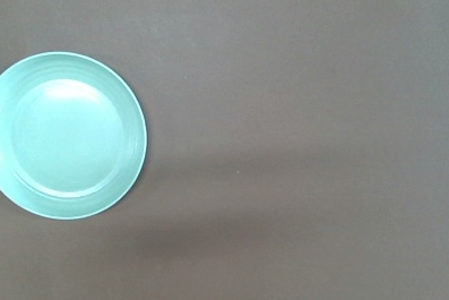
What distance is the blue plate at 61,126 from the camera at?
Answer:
53.4 cm.
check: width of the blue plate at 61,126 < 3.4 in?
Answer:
No.
